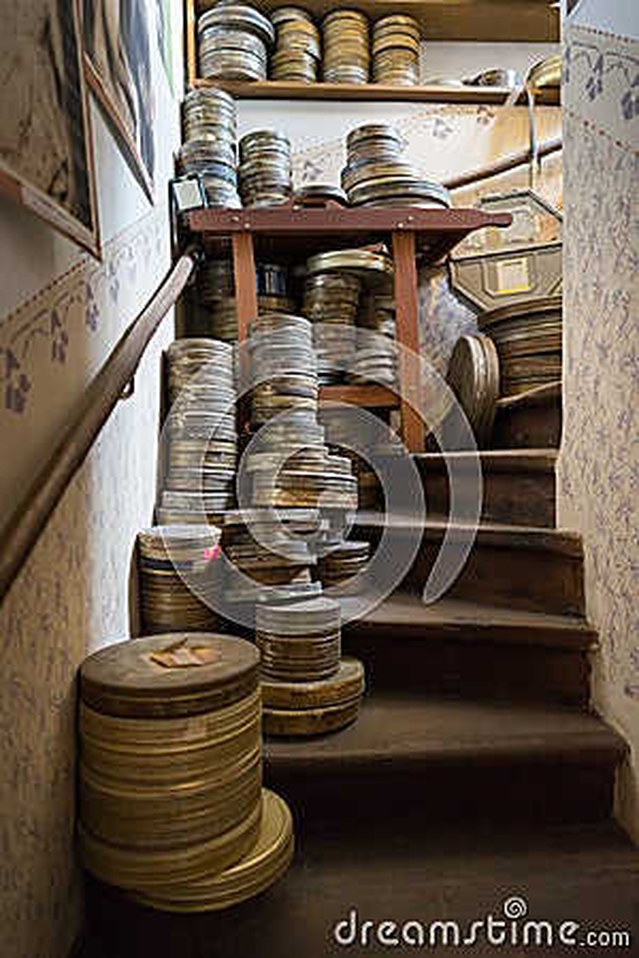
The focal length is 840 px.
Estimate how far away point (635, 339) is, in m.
1.63
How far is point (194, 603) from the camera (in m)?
1.88
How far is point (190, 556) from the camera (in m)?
1.86
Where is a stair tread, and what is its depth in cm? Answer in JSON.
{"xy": [452, 735], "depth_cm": 169.1}
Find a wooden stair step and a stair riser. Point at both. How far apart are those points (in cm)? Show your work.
Wooden stair step: pixel (448, 765), depth ≈ 163.2 cm
Stair riser: pixel (444, 793), depth ≈ 167.0 cm
Gap in the image plane ≈ 6.8 cm
Depth gap = 167.0 - 163.2 = 3.8 cm
Distance = √(gap in the image plane² + depth gap²) = √(6.8² + 3.8²) = 7.8 cm
